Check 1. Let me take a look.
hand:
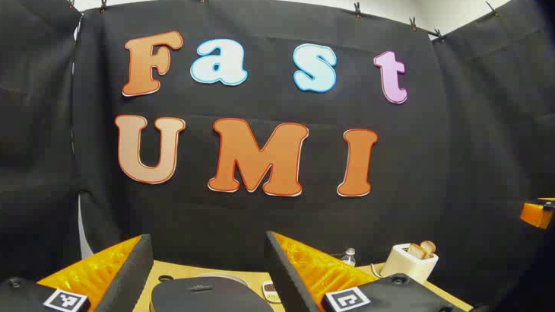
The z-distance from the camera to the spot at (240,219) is 88.0 cm.
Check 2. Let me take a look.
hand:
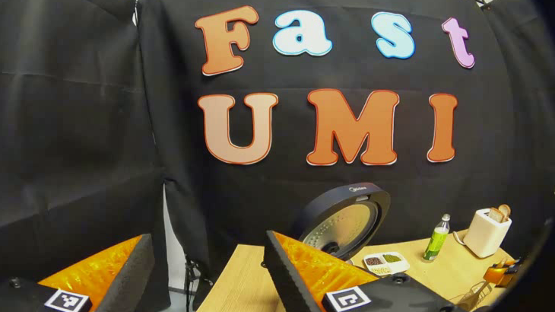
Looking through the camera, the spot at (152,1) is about 86.2 cm away.
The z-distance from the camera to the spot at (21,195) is 31.4 cm.
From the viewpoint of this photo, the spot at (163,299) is 99.6 cm away.
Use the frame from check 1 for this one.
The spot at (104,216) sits 88.0 cm from the camera.
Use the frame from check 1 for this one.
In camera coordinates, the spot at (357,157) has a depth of 90.3 cm.
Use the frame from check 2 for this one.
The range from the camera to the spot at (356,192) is 39.1 cm.
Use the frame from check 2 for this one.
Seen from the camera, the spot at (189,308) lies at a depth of 111.8 cm.
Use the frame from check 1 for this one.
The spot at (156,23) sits 81.3 cm from the camera.
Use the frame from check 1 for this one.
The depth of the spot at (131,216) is 85.3 cm.
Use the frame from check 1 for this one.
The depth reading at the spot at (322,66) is 88.3 cm.
